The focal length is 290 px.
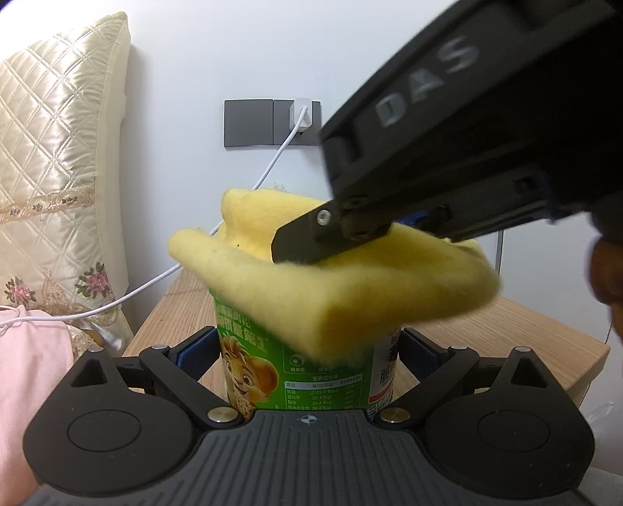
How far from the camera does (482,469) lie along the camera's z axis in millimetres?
36

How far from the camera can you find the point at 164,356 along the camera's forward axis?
0.283 feet

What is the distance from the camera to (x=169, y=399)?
7.0 cm

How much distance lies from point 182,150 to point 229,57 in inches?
9.64

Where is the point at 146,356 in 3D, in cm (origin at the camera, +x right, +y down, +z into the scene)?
(-5.4, 3.2, 8.3)

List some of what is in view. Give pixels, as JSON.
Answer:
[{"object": "clamped yellow cloth", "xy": [335, 288]}]

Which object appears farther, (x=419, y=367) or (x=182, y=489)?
(x=419, y=367)

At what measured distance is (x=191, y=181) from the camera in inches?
23.54

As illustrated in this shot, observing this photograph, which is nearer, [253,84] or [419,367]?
[419,367]

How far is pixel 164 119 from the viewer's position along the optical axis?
0.55 m

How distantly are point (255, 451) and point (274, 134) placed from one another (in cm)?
63.0

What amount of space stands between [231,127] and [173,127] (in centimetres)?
13.7

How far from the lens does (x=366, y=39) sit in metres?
0.55

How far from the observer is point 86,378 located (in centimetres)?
6.8

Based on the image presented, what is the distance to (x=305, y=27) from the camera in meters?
0.52

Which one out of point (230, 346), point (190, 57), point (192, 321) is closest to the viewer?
point (230, 346)

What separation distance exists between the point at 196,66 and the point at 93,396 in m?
0.70

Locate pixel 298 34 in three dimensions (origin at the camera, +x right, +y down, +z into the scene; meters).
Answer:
(-0.022, -0.528, 0.526)
